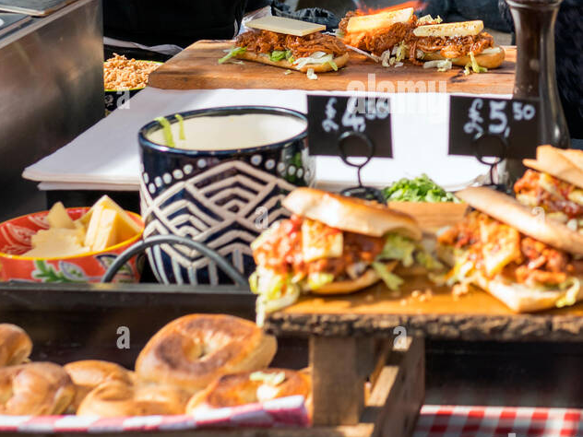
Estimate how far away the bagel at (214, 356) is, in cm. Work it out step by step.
Edge pixels: (139, 380), (272, 335)
Actual size ≈ 9.6 cm
Size in pixels = √((272 - 139)² + (380 - 335)²) = 140 px
Focal length ≈ 2740 px
Depth = focal length × actual size / size in pixels = 2740 × 9.6 / 140 = 187.9 cm
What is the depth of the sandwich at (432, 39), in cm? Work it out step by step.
Edge pixels: (341, 36), (504, 49)
Actual size ≈ 17.3 cm
Size in pixels = √((504 - 341)² + (49 - 36)²) = 164 px
Depth = focal length × actual size / size in pixels = 2740 × 17.3 / 164 = 289.0 cm
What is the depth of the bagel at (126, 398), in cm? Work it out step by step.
Edge pixels: (81, 400), (189, 398)
Actual size ≈ 7.2 cm
Size in pixels = √((189 - 81)² + (400 - 398)²) = 108 px
Depth = focal length × actual size / size in pixels = 2740 × 7.2 / 108 = 182.7 cm
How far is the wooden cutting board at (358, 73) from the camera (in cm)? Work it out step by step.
Edge pixels: (159, 66), (513, 71)
Actual size ≈ 35.8 cm
Size in pixels = √((513 - 159)² + (71 - 66)²) = 354 px
Depth = focal length × actual size / size in pixels = 2740 × 35.8 / 354 = 277.1 cm
